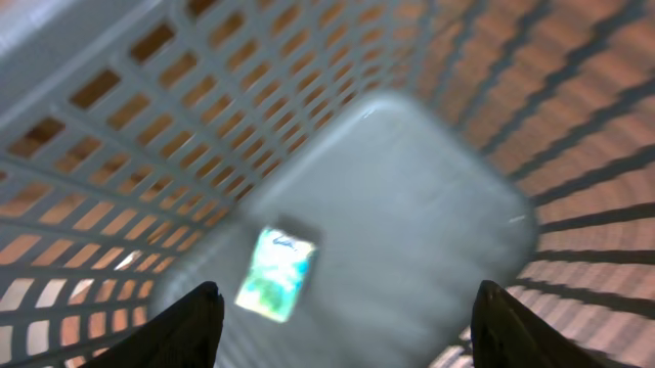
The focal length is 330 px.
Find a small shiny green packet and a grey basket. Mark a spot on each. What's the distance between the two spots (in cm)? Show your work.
Small shiny green packet: pixel (271, 285), depth ≈ 31.2 cm
Grey basket: pixel (169, 96), depth ≈ 19.4 cm
Difference across the image ≈ 15.2 cm
Depth difference = 31.2 - 19.4 = 11.8 cm
Straight-line distance = sqrt(difference across the image^2 + depth difference^2) = sqrt(15.2^2 + 11.8^2) = 19.2 cm
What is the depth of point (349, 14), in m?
0.245
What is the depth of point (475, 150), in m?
0.327
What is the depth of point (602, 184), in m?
0.228
